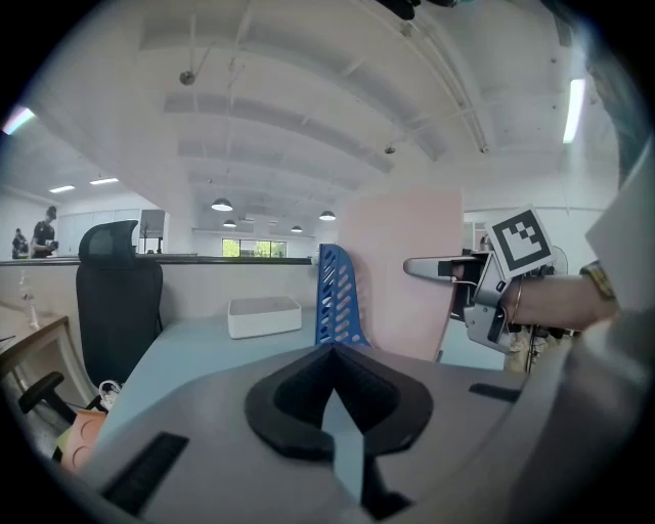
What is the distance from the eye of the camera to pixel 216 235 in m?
4.824

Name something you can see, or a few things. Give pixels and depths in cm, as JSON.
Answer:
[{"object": "folder", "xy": [404, 277], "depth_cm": 23.0}]

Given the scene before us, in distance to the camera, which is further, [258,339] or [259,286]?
[259,286]

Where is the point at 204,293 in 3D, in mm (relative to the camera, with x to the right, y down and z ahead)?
(-513, 119, 527)

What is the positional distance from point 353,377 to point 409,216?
244 mm

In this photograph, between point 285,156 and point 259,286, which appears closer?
point 259,286

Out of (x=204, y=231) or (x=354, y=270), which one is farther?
(x=204, y=231)

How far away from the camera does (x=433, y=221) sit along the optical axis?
8.06 inches

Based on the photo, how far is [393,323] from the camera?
0.768 ft

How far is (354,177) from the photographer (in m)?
3.975

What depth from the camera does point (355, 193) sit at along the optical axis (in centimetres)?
454.4

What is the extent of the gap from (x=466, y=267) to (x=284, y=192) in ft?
17.093

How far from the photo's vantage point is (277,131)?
2.458m

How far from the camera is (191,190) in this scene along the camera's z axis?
3.510 m

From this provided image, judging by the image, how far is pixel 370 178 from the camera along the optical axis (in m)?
3.993

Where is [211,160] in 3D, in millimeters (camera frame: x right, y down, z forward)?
(-2850, -2520, 2771)

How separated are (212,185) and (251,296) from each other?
4.910m

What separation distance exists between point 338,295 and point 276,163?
13.930 ft
